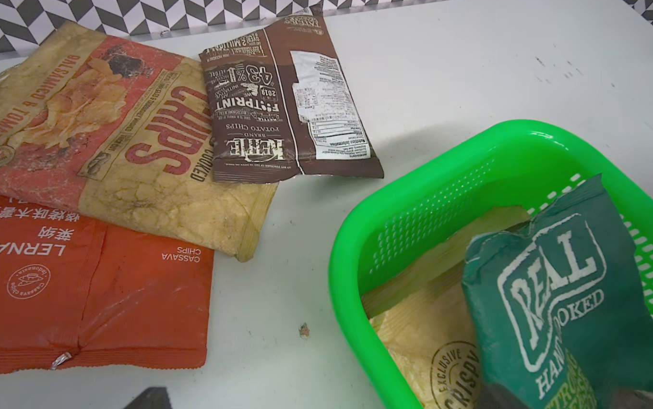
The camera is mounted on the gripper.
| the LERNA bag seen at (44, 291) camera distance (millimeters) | 217 |
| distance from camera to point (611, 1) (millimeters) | 648 |
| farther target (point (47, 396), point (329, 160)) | point (329, 160) |
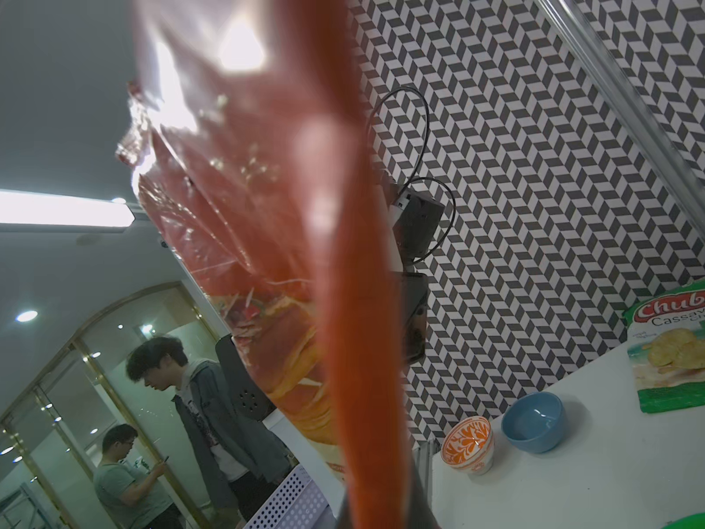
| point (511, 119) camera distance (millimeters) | 593 |
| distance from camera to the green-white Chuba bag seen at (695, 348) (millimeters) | 430 |
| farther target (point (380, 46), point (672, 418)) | point (380, 46) |
